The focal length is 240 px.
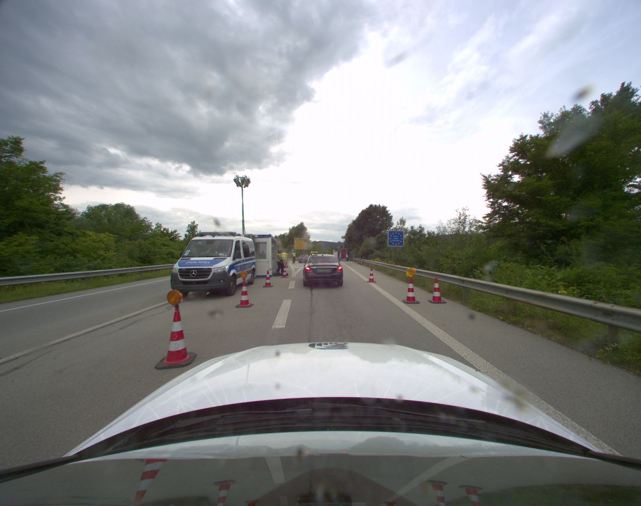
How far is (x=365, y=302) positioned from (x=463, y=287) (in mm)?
3170

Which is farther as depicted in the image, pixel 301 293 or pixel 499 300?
pixel 301 293

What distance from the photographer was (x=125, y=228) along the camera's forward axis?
31.1m

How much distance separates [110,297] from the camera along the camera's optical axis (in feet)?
28.4

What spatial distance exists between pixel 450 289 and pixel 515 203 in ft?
28.3

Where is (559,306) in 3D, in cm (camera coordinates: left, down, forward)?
(-418, 97, 428)

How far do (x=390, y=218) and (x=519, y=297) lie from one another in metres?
49.1

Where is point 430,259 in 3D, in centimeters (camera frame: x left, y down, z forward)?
(-668, 51, 1521)

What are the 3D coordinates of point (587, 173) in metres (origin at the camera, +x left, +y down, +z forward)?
(-11.98, -3.53, 10.92)

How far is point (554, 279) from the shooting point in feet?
23.2

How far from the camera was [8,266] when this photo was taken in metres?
11.6

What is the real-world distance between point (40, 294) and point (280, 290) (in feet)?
31.3

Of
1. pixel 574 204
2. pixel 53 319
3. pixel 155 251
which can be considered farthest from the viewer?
pixel 155 251

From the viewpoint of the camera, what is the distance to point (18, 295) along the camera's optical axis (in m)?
9.47

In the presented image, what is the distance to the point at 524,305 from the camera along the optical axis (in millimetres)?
5755

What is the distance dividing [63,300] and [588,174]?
21.8 meters

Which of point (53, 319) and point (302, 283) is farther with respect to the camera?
point (302, 283)

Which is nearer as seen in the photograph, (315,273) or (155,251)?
(315,273)

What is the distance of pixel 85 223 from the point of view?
29.2 meters

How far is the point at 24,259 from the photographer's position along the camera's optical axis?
12087mm

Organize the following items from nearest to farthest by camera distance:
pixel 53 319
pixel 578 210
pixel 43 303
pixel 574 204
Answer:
pixel 53 319 < pixel 43 303 < pixel 578 210 < pixel 574 204

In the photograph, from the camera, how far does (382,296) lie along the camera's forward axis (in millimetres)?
8443

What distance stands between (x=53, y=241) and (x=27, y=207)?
2.98 meters
